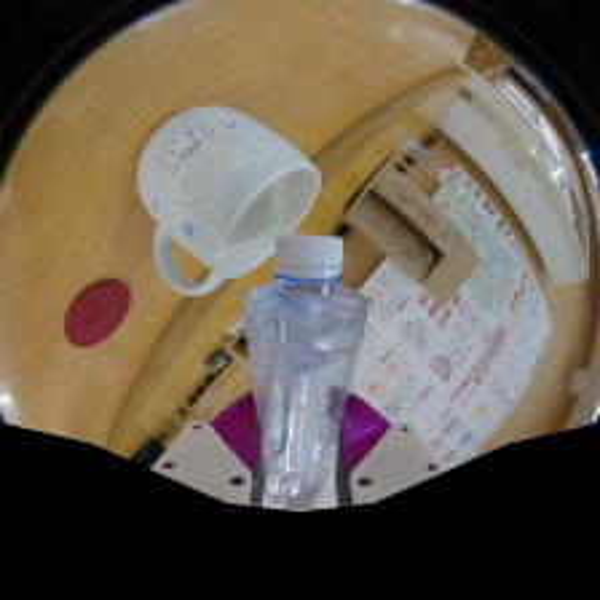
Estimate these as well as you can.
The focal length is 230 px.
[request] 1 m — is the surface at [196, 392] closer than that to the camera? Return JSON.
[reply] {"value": true}
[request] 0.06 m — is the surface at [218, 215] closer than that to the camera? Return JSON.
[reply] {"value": false}
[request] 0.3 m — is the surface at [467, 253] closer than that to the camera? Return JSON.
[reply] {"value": false}
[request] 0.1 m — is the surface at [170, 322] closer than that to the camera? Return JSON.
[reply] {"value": false}
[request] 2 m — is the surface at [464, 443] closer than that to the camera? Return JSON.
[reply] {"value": true}
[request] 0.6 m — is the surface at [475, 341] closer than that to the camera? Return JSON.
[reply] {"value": false}
